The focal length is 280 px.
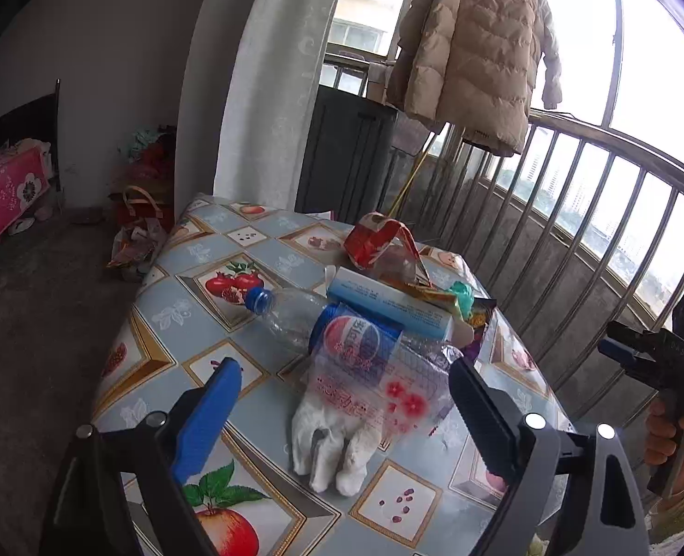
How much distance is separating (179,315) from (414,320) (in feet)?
0.889

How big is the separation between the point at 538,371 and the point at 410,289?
0.989 ft

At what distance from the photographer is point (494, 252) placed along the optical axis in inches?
50.17

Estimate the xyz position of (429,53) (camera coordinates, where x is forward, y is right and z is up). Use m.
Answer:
(0.678, 0.283, 0.732)

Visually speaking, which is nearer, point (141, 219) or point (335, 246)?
point (335, 246)

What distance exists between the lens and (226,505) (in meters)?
0.153

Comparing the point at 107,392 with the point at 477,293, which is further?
the point at 477,293

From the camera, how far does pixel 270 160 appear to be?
35.62 inches

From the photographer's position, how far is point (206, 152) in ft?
2.558

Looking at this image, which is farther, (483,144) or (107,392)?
(483,144)

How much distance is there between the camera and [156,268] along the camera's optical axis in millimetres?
364

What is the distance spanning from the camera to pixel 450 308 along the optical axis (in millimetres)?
275

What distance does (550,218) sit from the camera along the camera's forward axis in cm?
90.2

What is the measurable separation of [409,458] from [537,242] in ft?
3.777

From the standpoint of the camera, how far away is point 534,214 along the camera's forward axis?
1024 mm

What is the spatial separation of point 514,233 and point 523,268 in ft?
0.581

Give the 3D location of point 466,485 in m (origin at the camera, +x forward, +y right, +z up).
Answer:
(0.205, 0.124, -0.203)
